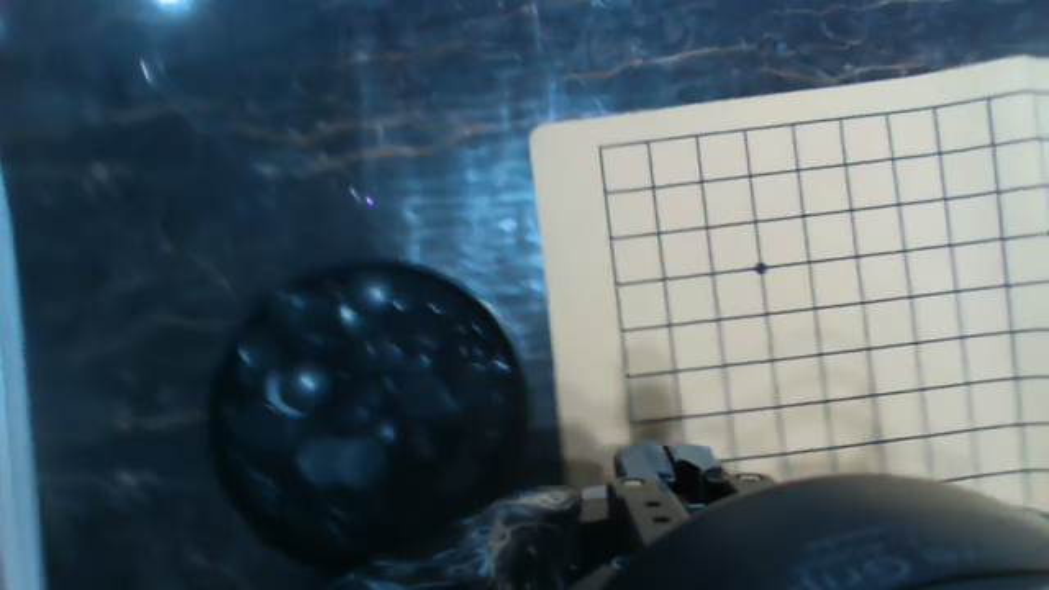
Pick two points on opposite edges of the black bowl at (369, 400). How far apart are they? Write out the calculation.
Actual size: about 12.8 cm
Edge pixels: (213, 457), (519, 366)
Size in pixels = sqrt((519 - 213)^2 + (457 - 366)^2) = 319 px
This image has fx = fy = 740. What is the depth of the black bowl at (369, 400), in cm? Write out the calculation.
Depth = focal length * actual size / size in pixels = 740 * 12.8 / 319 = 29.7 cm
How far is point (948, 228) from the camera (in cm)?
36.6
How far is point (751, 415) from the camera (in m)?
0.359
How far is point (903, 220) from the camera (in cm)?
36.5
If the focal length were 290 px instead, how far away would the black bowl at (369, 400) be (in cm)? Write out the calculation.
Depth = focal length * actual size / size in pixels = 290 * 12.8 / 319 = 11.6 cm
